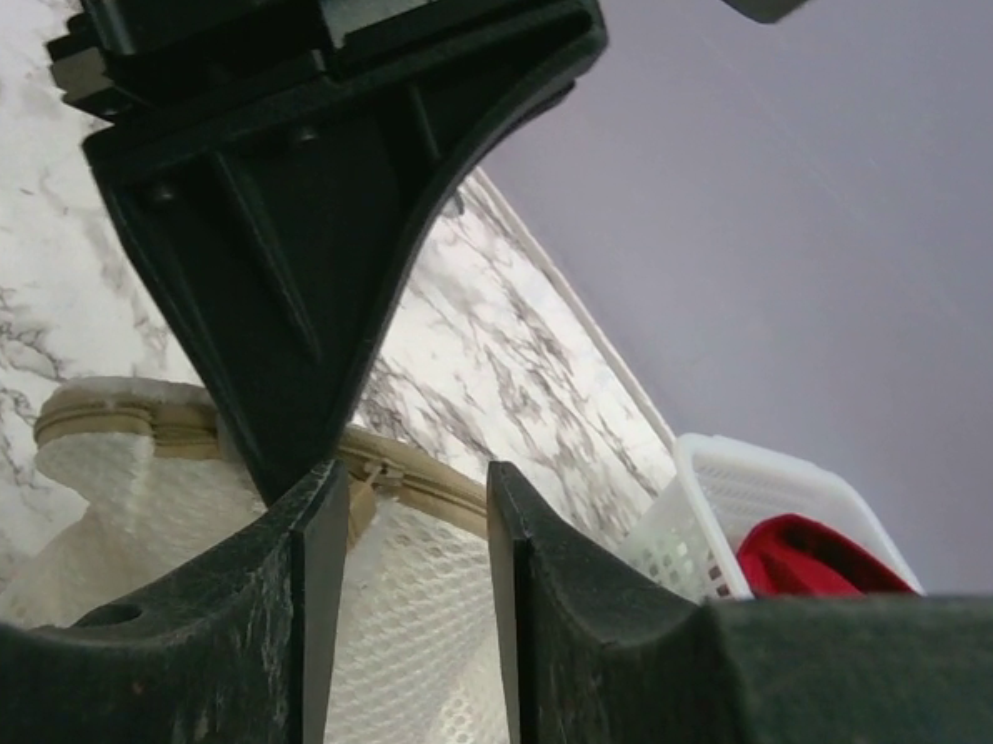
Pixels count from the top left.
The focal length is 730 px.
Distance from the end of the fingers to the white basket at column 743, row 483, please. 39.1 centimeters
Measured only along the gripper's pointing direction, how far away from the fingertips is the tan zip? 1.2 centimeters
Tell me the sideways offset of the red garment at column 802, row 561 relative to the end effector. 21.2 centimeters right
How far must I translate sideways so my jaws align with the tan zip? 0.6 centimeters left
Need depth of the red garment from the camera. 41.3 centimeters
